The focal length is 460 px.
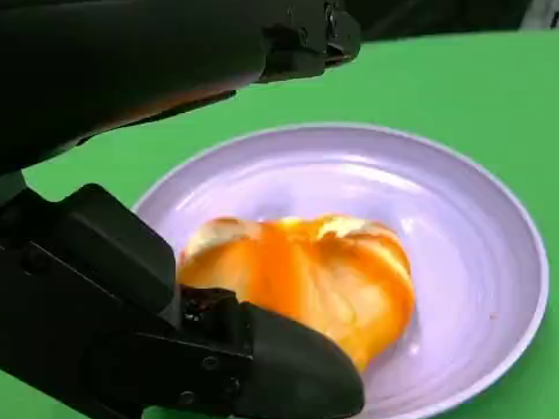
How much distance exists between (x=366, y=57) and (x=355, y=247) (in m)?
0.325

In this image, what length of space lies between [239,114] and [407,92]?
14.3 cm

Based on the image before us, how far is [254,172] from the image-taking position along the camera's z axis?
0.929 ft

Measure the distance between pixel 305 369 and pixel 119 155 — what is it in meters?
0.271

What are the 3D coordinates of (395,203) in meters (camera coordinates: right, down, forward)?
(0.065, -0.003, 0.258)

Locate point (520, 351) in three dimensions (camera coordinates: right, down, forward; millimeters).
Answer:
(80, 48, 152)

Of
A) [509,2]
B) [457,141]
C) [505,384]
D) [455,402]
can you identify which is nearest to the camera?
[455,402]

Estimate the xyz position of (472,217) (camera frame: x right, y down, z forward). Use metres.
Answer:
(0.099, 0.004, 0.235)

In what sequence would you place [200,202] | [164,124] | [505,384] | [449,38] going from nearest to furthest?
[505,384] < [200,202] < [164,124] < [449,38]

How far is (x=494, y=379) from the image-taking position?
0.145 metres

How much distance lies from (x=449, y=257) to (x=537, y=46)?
0.341 metres

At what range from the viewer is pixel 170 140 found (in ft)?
1.159

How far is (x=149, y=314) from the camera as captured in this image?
97 mm

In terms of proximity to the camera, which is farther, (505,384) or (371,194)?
(371,194)

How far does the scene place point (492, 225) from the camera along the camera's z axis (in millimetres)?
225

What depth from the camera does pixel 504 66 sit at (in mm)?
416

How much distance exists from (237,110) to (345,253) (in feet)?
0.763

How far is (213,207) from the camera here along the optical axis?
26.4 centimetres

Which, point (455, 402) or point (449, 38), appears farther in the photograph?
point (449, 38)

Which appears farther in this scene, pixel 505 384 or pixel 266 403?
pixel 505 384

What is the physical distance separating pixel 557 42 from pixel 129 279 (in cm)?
51.1

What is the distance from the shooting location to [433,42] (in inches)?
18.96

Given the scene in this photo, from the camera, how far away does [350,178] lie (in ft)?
0.909
